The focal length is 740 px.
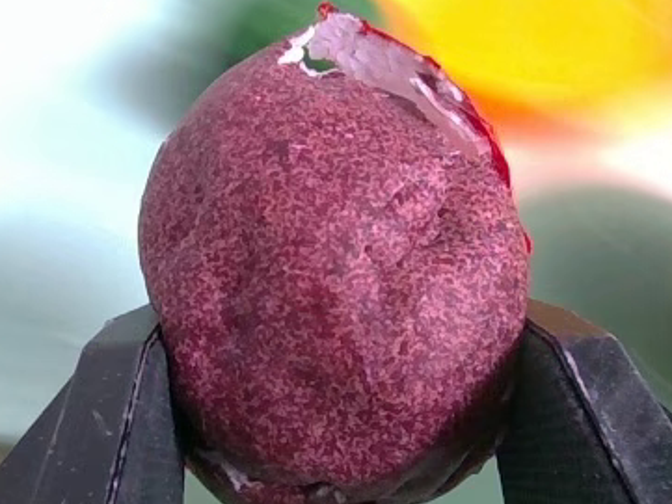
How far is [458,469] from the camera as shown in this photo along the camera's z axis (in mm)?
86

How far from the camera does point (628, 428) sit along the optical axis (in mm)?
71

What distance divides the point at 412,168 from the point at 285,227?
0.017 metres

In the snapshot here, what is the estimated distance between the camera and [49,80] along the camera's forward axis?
0.221 meters

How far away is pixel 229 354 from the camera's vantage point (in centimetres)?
7.8

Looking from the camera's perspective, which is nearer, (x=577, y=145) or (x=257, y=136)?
(x=257, y=136)

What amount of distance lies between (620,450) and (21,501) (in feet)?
0.176

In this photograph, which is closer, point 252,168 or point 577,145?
point 252,168

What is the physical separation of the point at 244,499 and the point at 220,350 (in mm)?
18

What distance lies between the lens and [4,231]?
0.609 feet

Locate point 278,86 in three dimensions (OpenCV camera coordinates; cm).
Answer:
(-0.7, -2.0, 8.9)

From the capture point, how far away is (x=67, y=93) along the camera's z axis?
0.722 ft

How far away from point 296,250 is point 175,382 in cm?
2.0

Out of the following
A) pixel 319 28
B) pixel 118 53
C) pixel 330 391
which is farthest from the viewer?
pixel 118 53

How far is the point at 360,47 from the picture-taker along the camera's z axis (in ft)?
0.316

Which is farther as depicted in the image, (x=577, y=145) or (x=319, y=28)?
(x=577, y=145)

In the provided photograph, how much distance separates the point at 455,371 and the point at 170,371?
3.1cm

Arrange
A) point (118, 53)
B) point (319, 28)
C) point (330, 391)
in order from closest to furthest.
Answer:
point (330, 391), point (319, 28), point (118, 53)

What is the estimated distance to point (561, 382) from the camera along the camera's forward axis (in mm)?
76

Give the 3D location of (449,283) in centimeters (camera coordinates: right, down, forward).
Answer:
(1.2, 0.3, 8.2)

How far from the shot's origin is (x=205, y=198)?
83 mm

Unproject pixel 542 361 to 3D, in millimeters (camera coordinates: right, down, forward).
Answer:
(22, 12, 81)
